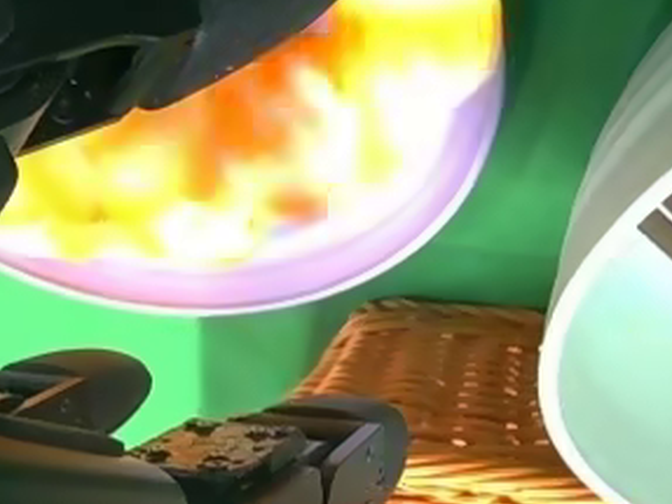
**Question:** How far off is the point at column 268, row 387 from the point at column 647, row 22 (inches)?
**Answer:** 8.2 inches

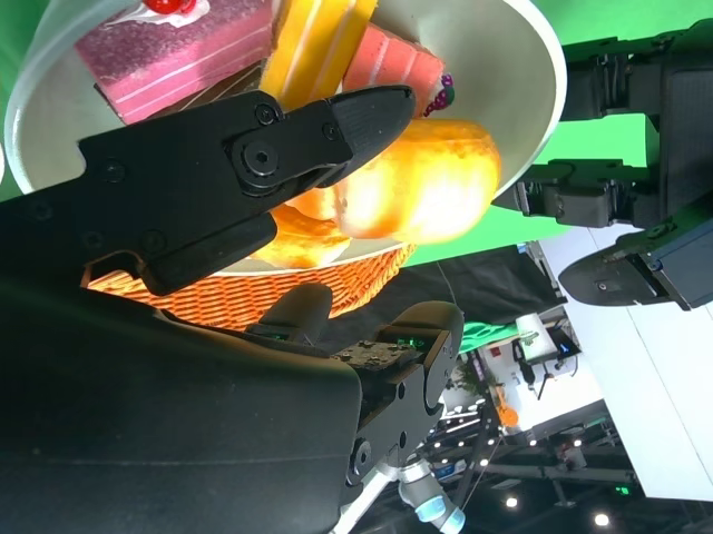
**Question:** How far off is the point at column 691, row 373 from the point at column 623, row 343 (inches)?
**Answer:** 12.2 inches

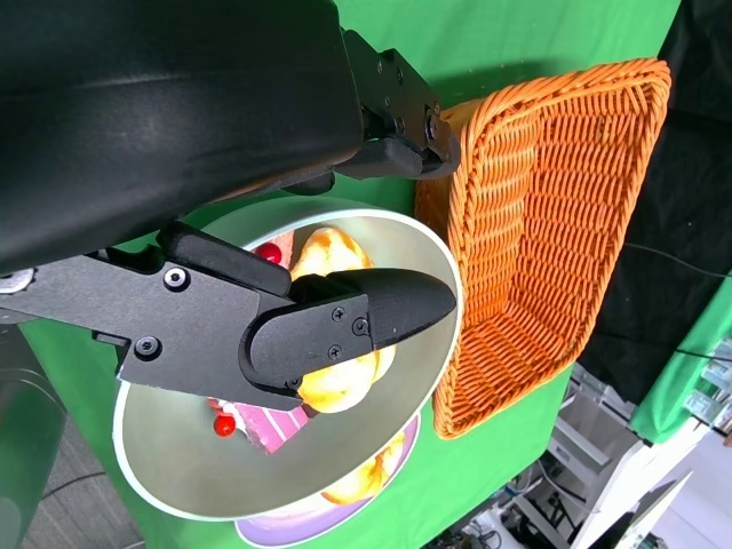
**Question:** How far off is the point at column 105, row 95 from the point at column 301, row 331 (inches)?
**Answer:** 2.5 inches

